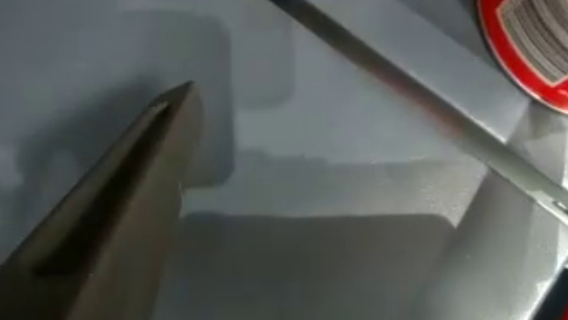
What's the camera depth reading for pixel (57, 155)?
15.3 centimeters or so.
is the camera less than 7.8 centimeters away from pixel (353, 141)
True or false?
false
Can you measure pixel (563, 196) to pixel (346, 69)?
Somewhere around 6.8 centimeters.
